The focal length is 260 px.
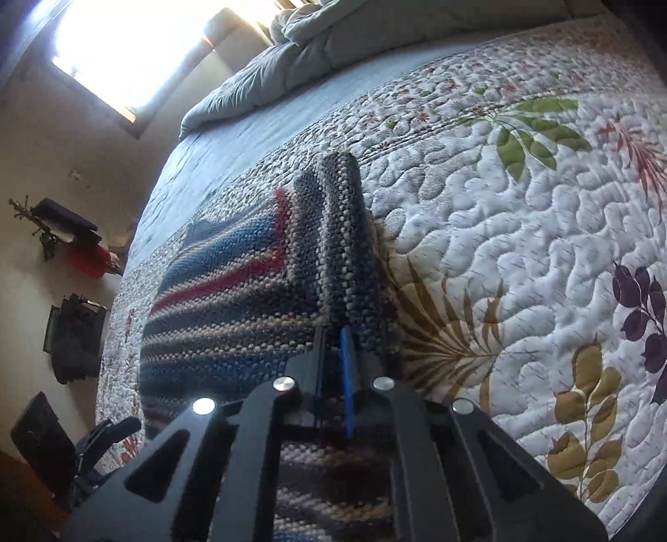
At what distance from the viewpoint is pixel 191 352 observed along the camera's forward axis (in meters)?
0.144

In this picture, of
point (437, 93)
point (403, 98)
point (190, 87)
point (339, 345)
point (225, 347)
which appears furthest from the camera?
point (190, 87)

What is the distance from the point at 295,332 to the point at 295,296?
1.9 cm

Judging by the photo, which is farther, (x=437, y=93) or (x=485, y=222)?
(x=437, y=93)

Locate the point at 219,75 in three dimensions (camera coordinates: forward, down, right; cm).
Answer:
(121.7, -135.2, -78.6)

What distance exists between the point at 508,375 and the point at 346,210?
12.5 centimetres

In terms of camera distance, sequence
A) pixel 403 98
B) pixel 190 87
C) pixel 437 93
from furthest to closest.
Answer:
pixel 190 87
pixel 403 98
pixel 437 93

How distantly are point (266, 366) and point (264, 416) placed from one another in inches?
2.35

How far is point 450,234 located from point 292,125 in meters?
0.386

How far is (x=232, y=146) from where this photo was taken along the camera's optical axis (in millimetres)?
594

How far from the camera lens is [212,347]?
5.49 inches

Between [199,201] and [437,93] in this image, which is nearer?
[437,93]

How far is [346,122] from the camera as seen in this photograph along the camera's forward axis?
28.1 cm

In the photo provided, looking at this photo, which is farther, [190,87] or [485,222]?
[190,87]

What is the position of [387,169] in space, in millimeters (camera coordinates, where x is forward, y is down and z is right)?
(208, -91, 45)

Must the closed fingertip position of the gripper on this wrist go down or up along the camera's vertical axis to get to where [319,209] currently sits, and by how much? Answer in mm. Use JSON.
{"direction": "up", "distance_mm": 75}

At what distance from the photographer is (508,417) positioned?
0.299 feet

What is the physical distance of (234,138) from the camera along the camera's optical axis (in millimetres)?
620

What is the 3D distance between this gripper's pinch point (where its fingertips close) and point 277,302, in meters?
0.040

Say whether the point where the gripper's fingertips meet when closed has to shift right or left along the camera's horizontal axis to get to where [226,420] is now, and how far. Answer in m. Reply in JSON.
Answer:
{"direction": "left", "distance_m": 0.035}

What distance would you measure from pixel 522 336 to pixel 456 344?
38 mm

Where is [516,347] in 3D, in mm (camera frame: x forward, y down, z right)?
(103, 38, 93)

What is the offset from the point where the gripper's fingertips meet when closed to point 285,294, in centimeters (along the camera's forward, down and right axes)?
(0.6, -2.6, -2.8)

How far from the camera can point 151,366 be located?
158 millimetres

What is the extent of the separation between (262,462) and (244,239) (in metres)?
0.153

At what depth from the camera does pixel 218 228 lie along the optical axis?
21.6 cm

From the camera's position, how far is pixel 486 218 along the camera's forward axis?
0.141 meters
